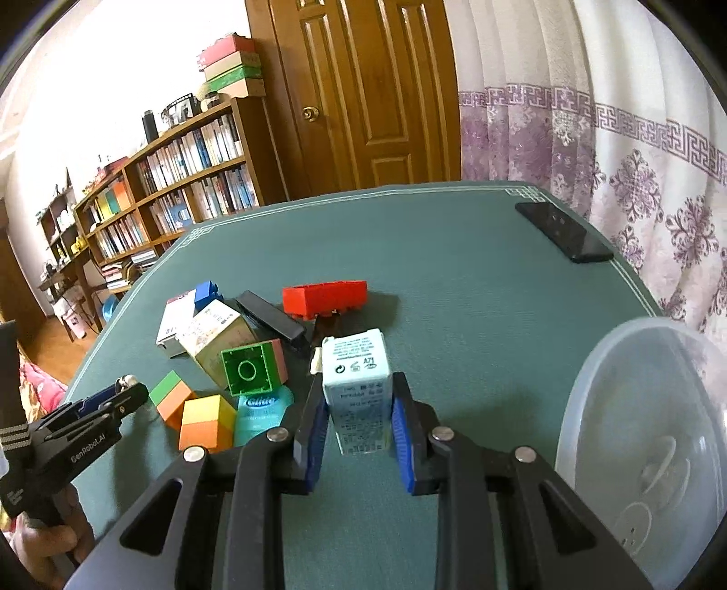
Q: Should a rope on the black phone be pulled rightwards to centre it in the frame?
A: No.
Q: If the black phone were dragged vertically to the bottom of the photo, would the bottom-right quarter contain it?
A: Yes.
